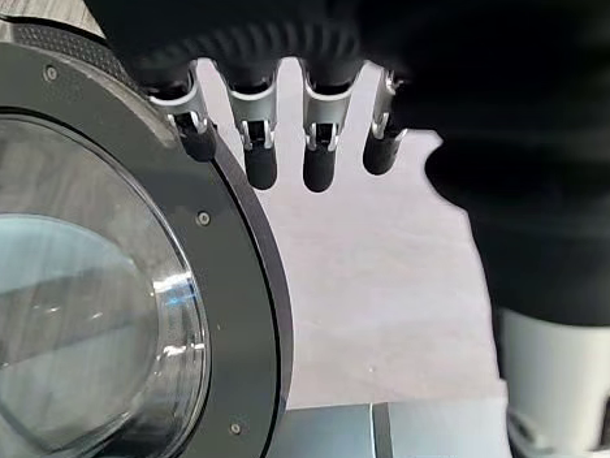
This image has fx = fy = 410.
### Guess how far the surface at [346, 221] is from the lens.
It's roughly 95.2 cm from the lens.

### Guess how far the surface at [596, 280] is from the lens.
It's roughly 6.0 cm from the lens.

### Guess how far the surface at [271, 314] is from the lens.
It's roughly 26.1 cm from the lens.

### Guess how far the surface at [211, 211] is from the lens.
It's roughly 25.4 cm from the lens.

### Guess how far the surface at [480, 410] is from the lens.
It's roughly 31.8 cm from the lens.

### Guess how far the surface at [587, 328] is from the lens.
It's roughly 6.5 cm from the lens.

